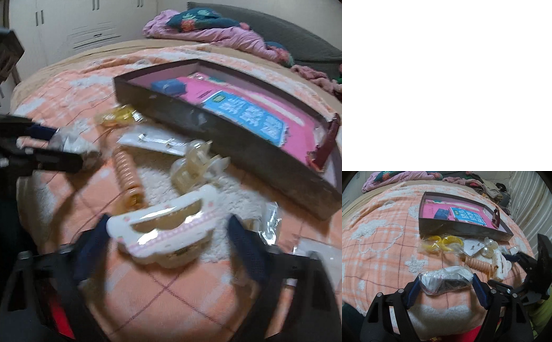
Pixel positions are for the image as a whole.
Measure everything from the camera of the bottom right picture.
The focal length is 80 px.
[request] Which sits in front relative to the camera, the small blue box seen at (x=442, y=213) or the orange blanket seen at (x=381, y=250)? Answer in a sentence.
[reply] The orange blanket is closer to the camera.
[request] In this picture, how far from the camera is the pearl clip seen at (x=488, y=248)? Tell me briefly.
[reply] About 16.7 centimeters.
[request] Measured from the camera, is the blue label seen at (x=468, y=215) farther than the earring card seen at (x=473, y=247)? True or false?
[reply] True
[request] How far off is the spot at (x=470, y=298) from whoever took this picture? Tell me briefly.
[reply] Looks like 12.1 centimeters.
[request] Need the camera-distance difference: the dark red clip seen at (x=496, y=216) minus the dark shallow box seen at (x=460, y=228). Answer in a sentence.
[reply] The dark red clip seen at (x=496, y=216) sits 9.9 centimeters further back.
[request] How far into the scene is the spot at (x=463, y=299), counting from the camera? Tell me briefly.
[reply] Depth: 11.8 centimeters.
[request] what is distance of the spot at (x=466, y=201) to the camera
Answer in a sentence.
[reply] The depth is 30.5 centimeters.
